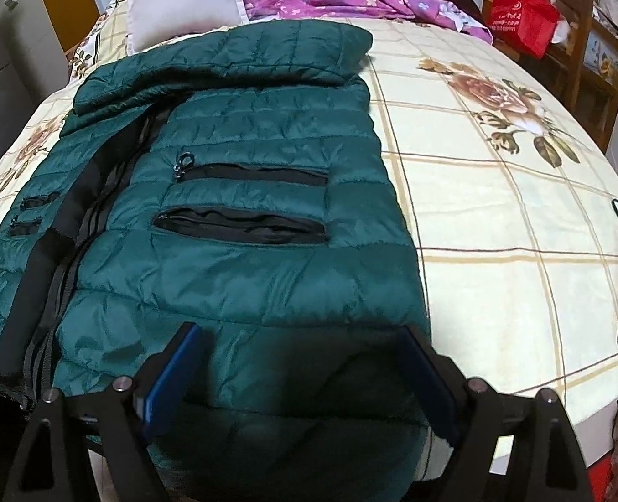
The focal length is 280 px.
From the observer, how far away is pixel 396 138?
0.769 feet

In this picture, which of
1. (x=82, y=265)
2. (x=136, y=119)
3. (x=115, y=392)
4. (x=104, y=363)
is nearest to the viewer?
(x=115, y=392)

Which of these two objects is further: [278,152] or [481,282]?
[278,152]

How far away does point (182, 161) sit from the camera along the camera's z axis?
0.195 metres

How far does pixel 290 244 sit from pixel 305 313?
0.043 m

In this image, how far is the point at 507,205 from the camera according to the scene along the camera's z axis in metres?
0.185

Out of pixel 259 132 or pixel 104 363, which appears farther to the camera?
pixel 259 132

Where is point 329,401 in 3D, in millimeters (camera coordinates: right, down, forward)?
(9, 62, 103)

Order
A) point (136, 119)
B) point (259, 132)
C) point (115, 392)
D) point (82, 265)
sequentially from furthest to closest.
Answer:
point (136, 119) → point (259, 132) → point (82, 265) → point (115, 392)

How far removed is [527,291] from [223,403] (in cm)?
19.4

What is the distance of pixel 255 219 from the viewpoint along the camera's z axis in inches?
6.30

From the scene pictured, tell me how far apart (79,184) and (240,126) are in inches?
6.20

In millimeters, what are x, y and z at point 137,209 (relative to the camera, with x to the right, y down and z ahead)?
(-120, -30, 169)

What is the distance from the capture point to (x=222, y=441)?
0.096m

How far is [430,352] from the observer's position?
8.8 centimetres

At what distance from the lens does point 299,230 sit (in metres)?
0.155

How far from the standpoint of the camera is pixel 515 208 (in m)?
0.183

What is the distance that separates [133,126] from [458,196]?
1.018 feet

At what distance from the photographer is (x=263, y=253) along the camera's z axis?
0.143 meters

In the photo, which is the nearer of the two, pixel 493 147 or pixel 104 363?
pixel 104 363

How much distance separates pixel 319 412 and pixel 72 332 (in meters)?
0.147

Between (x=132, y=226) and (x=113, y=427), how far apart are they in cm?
14.6

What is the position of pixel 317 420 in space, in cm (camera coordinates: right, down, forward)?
(0.4, 6.9, 10.0)
